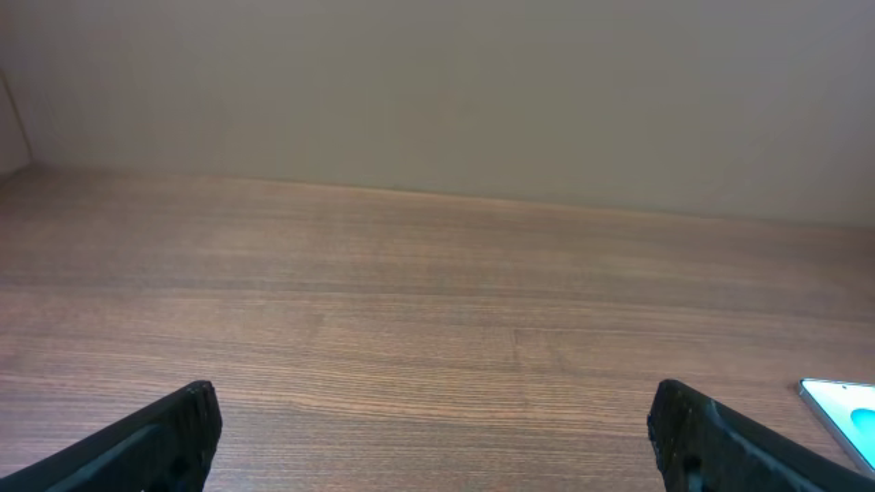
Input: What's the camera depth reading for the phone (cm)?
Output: 33.3 cm
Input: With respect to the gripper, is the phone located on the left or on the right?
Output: right
